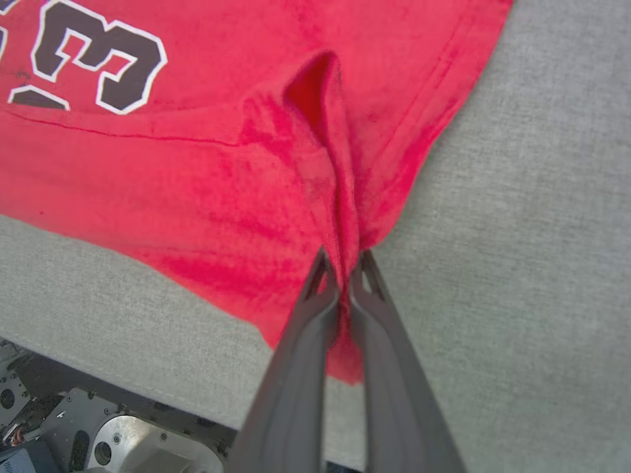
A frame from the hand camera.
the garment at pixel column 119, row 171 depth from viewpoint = 159mm
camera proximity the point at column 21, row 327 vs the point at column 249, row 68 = the point at column 249, row 68
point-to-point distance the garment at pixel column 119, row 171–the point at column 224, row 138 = 55mm
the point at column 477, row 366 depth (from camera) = 129mm
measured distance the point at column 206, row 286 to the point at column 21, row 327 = 123mm
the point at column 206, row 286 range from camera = 152mm
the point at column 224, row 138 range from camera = 148mm
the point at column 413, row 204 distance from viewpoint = 134mm
